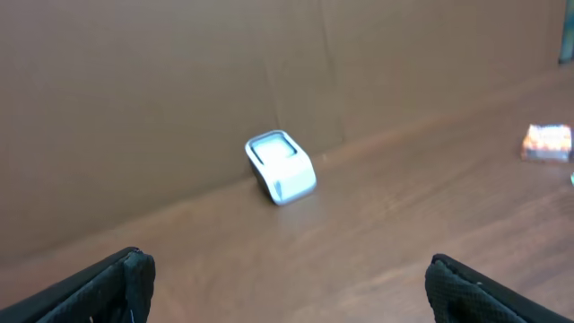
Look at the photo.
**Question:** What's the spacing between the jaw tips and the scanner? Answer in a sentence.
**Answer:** The separation between the fingertips and the scanner measures 41.0 cm.

